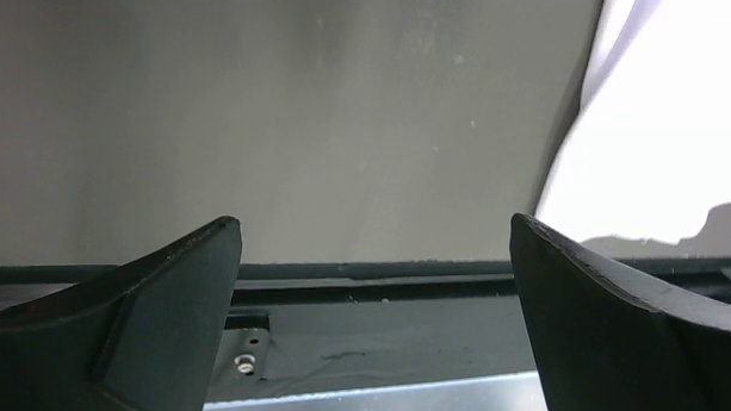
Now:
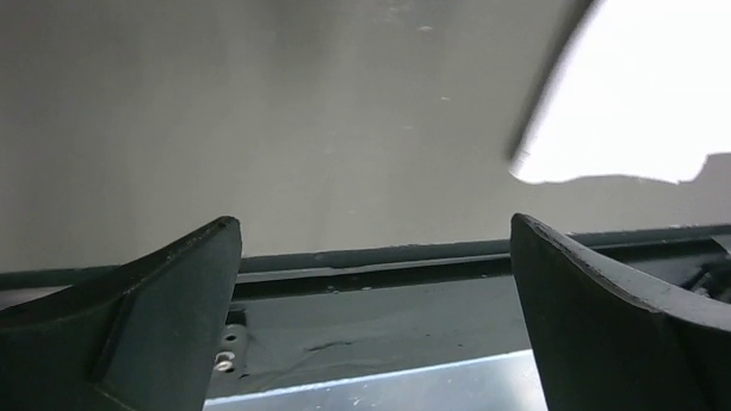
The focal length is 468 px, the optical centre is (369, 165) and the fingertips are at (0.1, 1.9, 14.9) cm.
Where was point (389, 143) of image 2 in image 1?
[416, 164]
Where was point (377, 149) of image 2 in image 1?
[404, 169]
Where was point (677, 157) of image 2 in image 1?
[682, 212]
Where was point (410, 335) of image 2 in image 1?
[423, 349]
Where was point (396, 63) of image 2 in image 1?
[423, 89]
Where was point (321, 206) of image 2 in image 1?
[349, 219]
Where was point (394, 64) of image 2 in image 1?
[421, 90]
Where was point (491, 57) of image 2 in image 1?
[512, 90]
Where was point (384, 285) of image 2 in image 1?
[402, 298]
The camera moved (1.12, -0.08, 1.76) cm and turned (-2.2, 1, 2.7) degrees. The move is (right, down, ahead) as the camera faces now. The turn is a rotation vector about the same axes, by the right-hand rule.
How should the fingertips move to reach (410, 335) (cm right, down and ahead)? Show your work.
In image 1: (423, 349)
Lens distortion: small
With the camera's turn undone = (423, 349) rotated by (2.2, -1, -2.7) degrees = (422, 326)
Parallax in x = 422 − 410 = 12 px
Pixels from centre = 422 − 369 = 53 px
Depth = (focal length × move right − pixels from centre × move ahead) ÷ parallax = (468 × 1.12 − 53 × 1.76) ÷ 12 = (524.16 − 93.28) ÷ 12 = 430.88 ÷ 12 = 35.9 cm
Right of the camera ≈ 3.2 cm
Down from the camera ≈ 13.2 cm
Offset = (right, down, depth) − fingertips = (3.2, 13.2, 35.9) − (0.1, 1.9, 14.9) = (3.1, 11.3, 21.0) cm
If I closed now, would that point be between the fingertips? no
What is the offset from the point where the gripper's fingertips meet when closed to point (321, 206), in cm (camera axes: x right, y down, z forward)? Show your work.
In image 1: (349, 219)
Lens distortion: small
With the camera's turn undone = (349, 219) rotated by (2.2, -1, -2.7) degrees = (343, 202)
Parallax in x = 343 − 321 = 22 px
Pixels from centre = 343 − 369 = -26 px
Depth = (focal length × move right − pixels from centre × move ahead) ÷ parallax = (468 × 1.12 − (-26) × 1.76) ÷ 22 = (524.16 − (-45.76)) ÷ 22 = 569.92 ÷ 22 = 25.9 cm
Right of the camera = (x − centre x) × depth ÷ focal length = (321 − 369) × 25.9 ÷ 468 = -2.7 cm
Down from the camera = (y − centre y) × depth ÷ focal length = (206 − 165) × 25.9 ÷ 468 = 2.3 cm
Offset = (right, down, depth) − fingertips = (-2.7, 2.3, 25.9) − (0.1, 1.9, 14.9) = (-2.8, 0.4, 11.0) cm
If I closed now, would that point be between the fingertips? no
